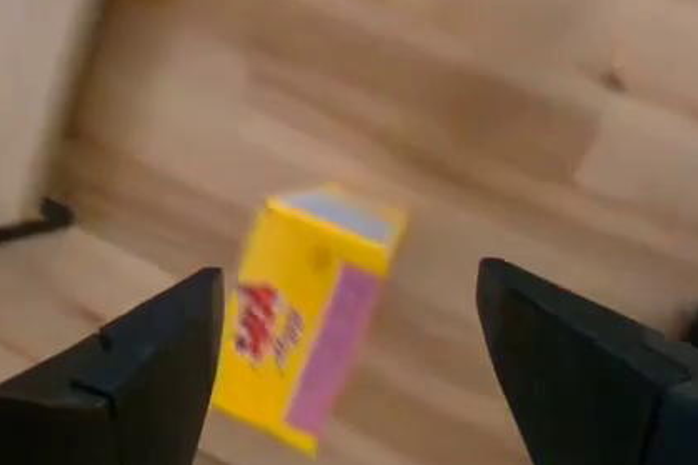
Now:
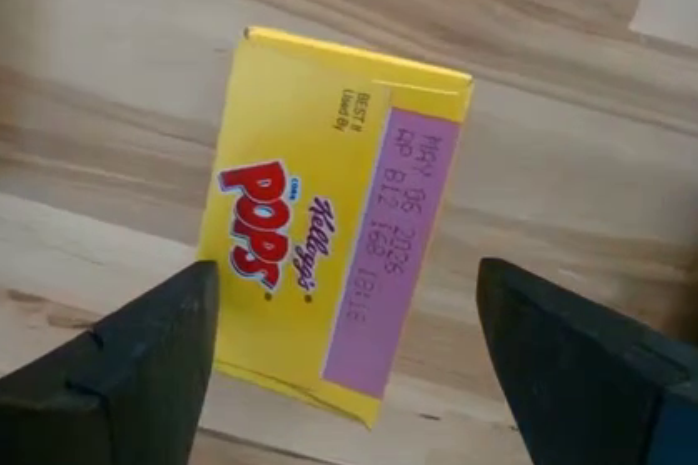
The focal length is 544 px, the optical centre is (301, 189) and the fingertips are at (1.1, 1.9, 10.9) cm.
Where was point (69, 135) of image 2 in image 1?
[145, 201]
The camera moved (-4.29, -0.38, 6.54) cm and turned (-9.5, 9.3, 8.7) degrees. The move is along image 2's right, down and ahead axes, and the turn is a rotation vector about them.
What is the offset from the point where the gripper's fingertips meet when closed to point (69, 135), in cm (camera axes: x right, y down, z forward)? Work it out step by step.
In image 1: (145, 201)
Lens distortion: small, but there's too little parallax to triangulate reliably
Depth: about 22.7 cm
Right of the camera = (x - centre x) * depth / focal length = (69 - 301) * 22.7 / 544 = -9.7 cm
Down from the camera = (y - centre y) * depth / focal length = (135 - 189) * 22.7 / 544 = -2.3 cm
From the fingertips = (right, down, depth) - fingertips = (-9.7, -2.3, 22.7) - (1.1, 1.9, 10.9) = (-10.8, -4.2, 11.8) cm
Would the fingertips close on that exact spot? no
